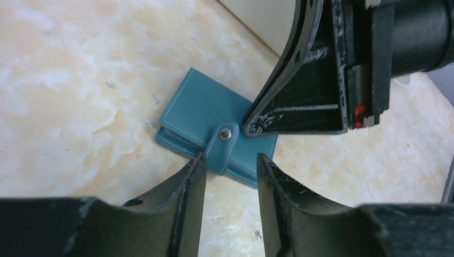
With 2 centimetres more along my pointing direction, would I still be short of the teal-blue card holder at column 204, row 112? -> Yes
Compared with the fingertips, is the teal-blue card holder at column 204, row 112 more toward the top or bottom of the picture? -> Top
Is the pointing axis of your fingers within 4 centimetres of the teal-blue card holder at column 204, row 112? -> Yes
